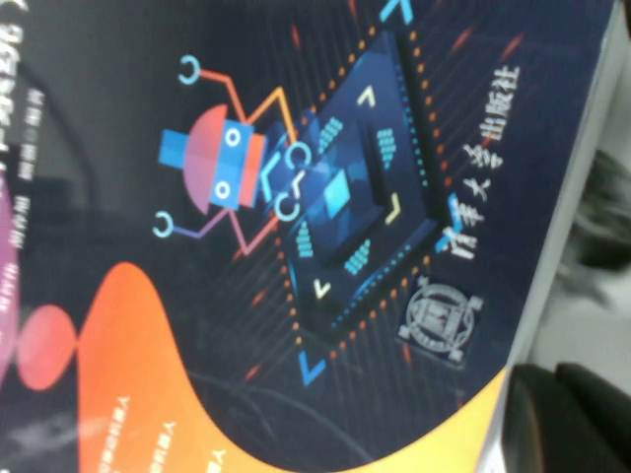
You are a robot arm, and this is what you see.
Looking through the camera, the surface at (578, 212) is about 4.8 inches away.
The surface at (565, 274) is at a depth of 4.8 inches.
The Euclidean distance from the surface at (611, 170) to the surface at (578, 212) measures 0.4 inches.
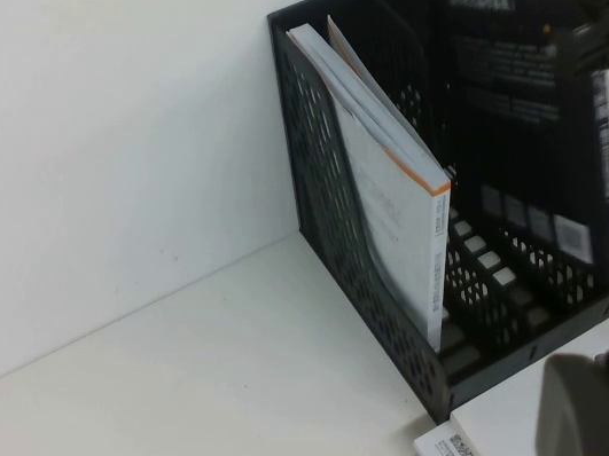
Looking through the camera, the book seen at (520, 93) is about 21.4 inches away.
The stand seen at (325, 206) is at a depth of 24.4 inches.
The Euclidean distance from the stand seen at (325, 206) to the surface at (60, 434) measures 12.3 inches.
